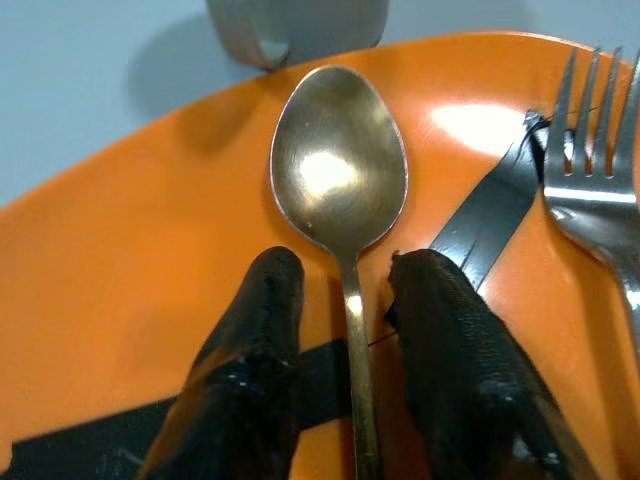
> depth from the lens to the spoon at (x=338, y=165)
~0.118 m
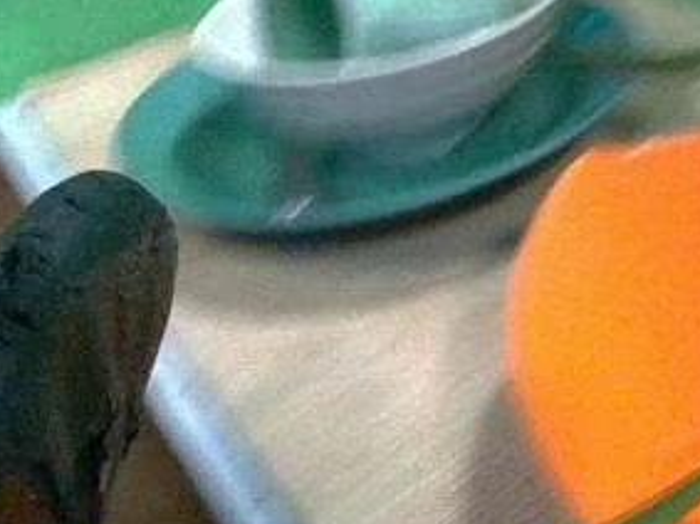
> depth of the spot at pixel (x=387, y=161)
~0.376 m
